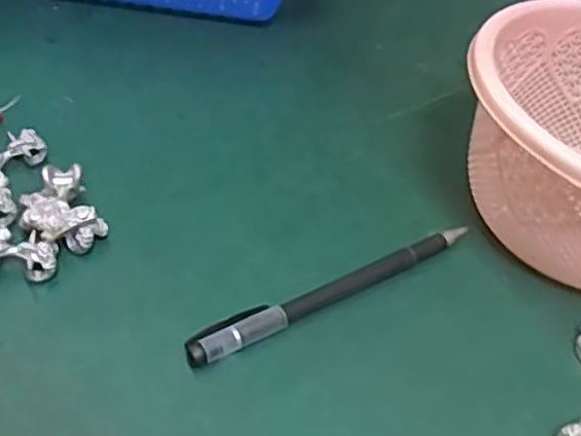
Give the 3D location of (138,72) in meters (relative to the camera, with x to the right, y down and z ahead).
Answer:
(-0.088, -0.084, 0.415)

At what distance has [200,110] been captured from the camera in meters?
0.408

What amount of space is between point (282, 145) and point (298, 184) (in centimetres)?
3.0

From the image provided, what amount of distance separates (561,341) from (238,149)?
177 millimetres

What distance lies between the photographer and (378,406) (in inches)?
12.37

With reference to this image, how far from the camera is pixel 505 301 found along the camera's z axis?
1.179 feet

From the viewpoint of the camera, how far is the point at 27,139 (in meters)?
0.348

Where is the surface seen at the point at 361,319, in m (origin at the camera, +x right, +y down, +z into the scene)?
(0.030, 0.043, 0.339)

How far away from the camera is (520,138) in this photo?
1.065 ft

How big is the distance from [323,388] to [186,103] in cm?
17.7

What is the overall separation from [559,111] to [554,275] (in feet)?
0.366

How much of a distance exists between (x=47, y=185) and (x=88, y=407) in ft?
0.341

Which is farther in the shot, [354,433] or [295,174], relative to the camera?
[295,174]

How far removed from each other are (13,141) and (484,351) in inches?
9.24

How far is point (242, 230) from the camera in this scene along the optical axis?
0.360m

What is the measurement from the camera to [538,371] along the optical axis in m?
0.337

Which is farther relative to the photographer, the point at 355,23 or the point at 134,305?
the point at 355,23

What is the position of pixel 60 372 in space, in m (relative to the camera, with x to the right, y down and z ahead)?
(-0.090, 0.060, 0.291)

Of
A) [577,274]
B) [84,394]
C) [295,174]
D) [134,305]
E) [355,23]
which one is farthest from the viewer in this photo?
[355,23]

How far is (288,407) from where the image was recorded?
0.995 feet

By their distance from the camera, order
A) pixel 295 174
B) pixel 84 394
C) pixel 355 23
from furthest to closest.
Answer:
pixel 355 23
pixel 295 174
pixel 84 394

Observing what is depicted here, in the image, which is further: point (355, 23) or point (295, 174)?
point (355, 23)

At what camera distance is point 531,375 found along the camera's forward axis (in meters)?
0.335
